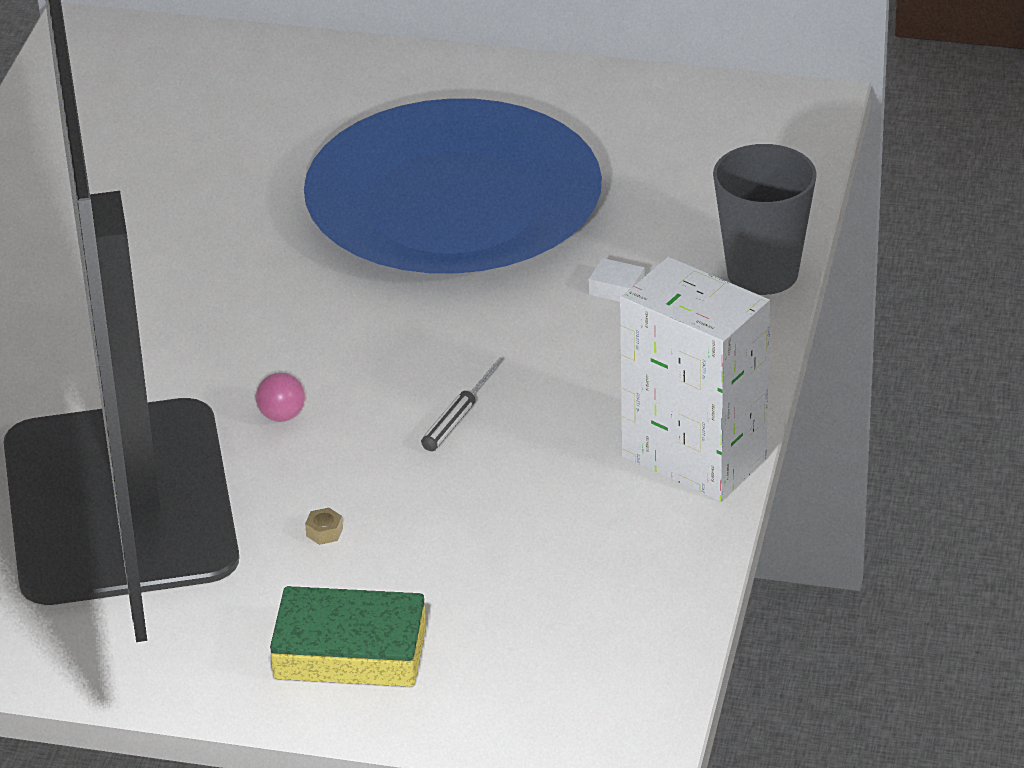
1. Is the block at (614, 279) in front of pixel (811, 379), as seen from the camera? True or false?
True.
2. What distance is there between the cup at (764, 214) and the nut at (327, 521)? Answer in a sentence.
My estimate is 0.45 m.
3. What is the depth value of the cup at (764, 214)? Tell me briefly.
Roughly 2.91 m from the viewpoint.
4. Using depth, how far is pixel (917, 711) from pixel (21, 137)? Tell me briefly.
Close to 1.04 m.
5. Is the distance from the camera to pixel (917, 711) greater than the distance to the screwdriver at (453, 415)? True or false?
True.
6. How far is the block at (614, 279) from the screwdriver at (453, 415)? Tell me briefly.
About 0.22 m apart.
